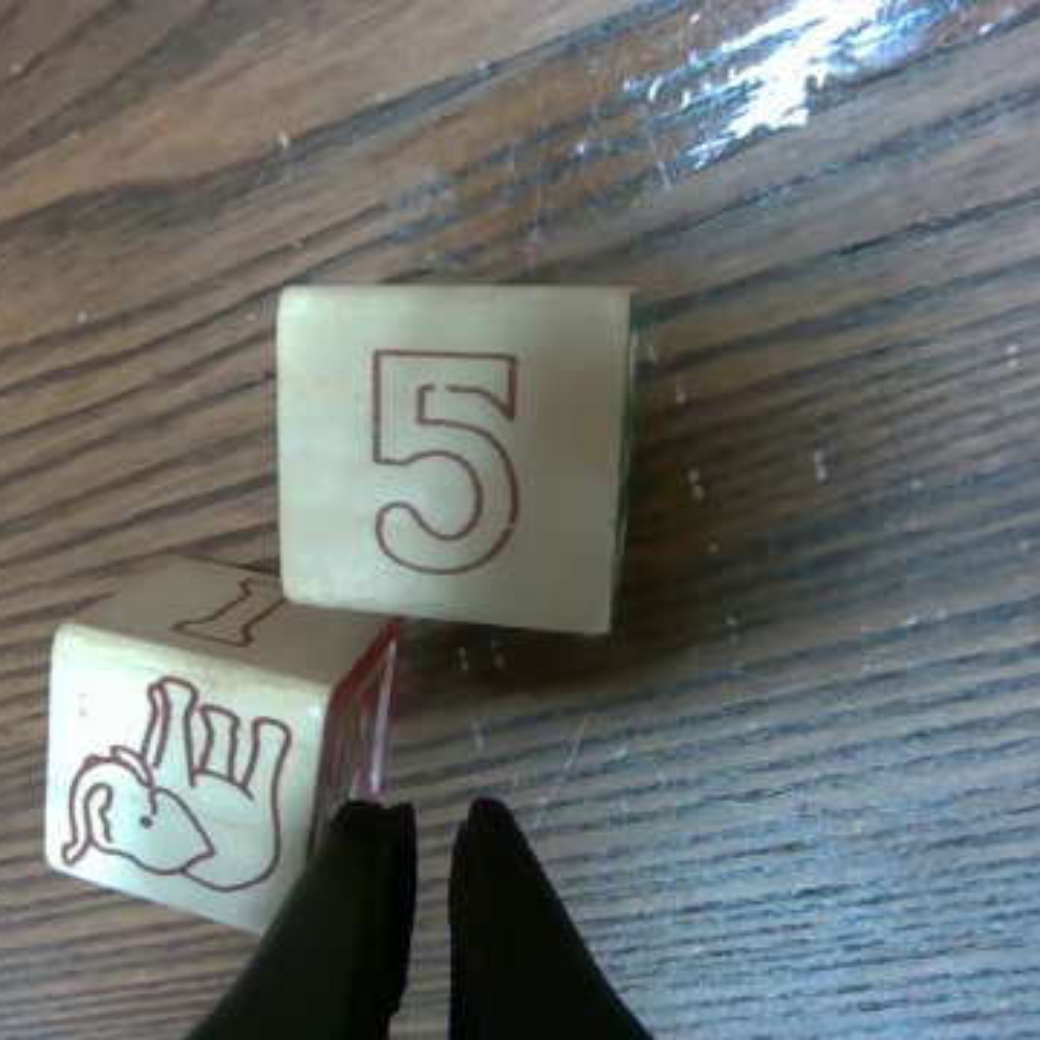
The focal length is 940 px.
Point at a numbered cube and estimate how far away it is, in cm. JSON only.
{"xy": [452, 388], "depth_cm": 7.9}
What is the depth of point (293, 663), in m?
0.094
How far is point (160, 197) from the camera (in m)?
0.114
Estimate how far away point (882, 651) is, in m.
0.103
